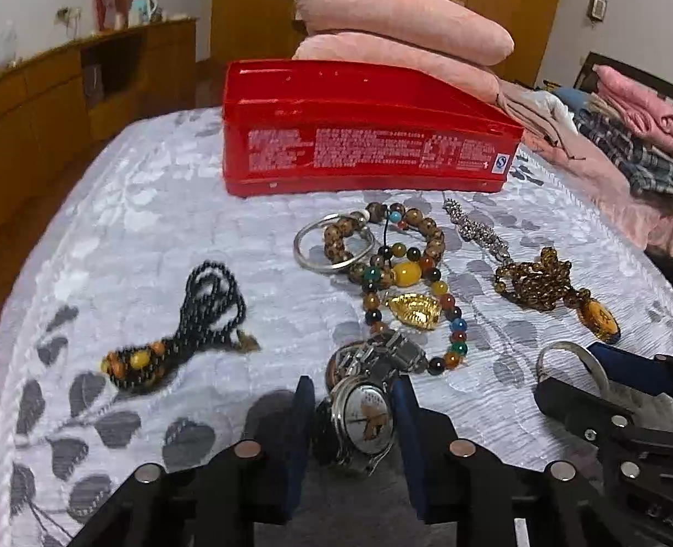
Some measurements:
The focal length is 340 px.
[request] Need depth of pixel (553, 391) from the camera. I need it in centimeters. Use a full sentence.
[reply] Along the camera's viewing axis, pixel (553, 391) is 11.9cm out.
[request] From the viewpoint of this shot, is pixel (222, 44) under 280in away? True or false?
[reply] true
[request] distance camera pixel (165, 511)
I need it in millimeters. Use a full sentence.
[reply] Looking through the camera, pixel (165, 511) is about 54mm away.
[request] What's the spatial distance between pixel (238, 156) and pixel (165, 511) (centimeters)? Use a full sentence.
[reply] In the real scene, pixel (238, 156) and pixel (165, 511) are separated by 19.7cm, point to point.
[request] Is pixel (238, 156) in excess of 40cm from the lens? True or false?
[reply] false
